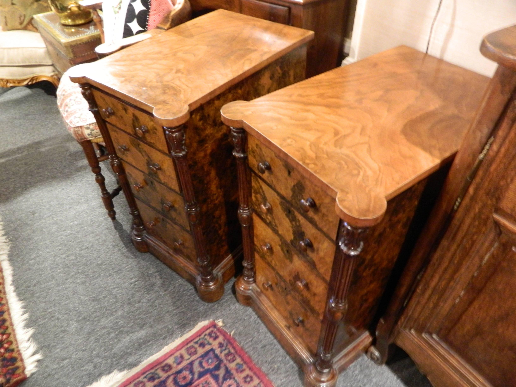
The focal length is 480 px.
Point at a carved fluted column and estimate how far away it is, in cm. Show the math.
Position in the image: (192, 210)
Edges: (172, 128), (212, 301)
Size in pixels = sqrt((212 - 172)**2 + (301 - 128)**2) = 178 px
Actual size ~ 61.4 cm
Depth = focal length * actual size / size in pixels = 480 * 61.4 / 178 = 165.6 cm
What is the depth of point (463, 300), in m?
1.335
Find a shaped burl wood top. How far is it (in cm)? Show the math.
Position in the image: (368, 126)
Edges: (227, 124), (477, 105)
Size in pixels = sqrt((477 - 227)**2 + (124 - 105)**2) = 251 px
Actual size ~ 69.0 cm
Depth = focal length * actual size / size in pixels = 480 * 69.0 / 251 = 132.0 cm
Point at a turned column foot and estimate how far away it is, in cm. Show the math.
Position in the image: (210, 288)
Edges: (195, 287), (223, 288)
Size in pixels = sqrt((223 - 195)**2 + (288 - 287)**2) = 28 px
Actual size ~ 11.0 cm
Depth = focal length * actual size / size in pixels = 480 * 11.0 / 28 = 188.6 cm
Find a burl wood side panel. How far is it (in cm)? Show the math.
Position in the image: (221, 156)
Edges: (208, 253), (303, 46)
Size in pixels = sqrt((303 - 208)**2 + (253 - 46)**2) = 228 px
Actual size ~ 79.0 cm
Depth = focal length * actual size / size in pixels = 480 * 79.0 / 228 = 166.3 cm
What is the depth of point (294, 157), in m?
1.227
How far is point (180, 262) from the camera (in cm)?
197.6
